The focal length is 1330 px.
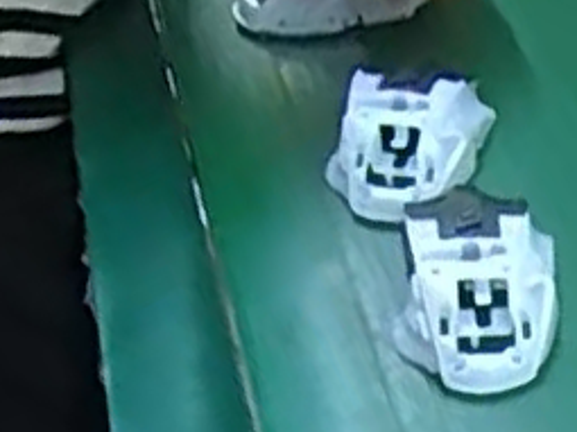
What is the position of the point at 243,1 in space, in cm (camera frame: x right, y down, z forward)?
(-2.4, -11.7, 74.6)

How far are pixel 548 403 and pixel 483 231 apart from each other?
77 millimetres

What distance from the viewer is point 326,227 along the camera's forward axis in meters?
0.612

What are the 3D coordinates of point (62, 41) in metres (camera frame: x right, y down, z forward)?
(-0.119, -0.093, 0.743)

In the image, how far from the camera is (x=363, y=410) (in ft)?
1.687

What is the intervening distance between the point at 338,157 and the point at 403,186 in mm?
34

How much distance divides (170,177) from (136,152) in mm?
33

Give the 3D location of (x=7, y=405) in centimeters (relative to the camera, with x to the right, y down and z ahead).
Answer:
(-17.8, 12.3, 87.8)

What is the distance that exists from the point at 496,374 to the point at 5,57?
1.131 feet

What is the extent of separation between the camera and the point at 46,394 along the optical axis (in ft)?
2.876

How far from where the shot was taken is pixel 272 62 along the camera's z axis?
29.13 inches

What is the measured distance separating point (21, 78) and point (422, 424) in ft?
1.111

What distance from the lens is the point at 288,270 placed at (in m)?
0.593

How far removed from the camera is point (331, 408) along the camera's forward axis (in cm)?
51.5

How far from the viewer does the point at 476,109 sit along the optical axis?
2.090 ft

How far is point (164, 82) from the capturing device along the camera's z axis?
0.713 metres

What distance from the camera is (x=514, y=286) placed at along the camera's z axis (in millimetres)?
529
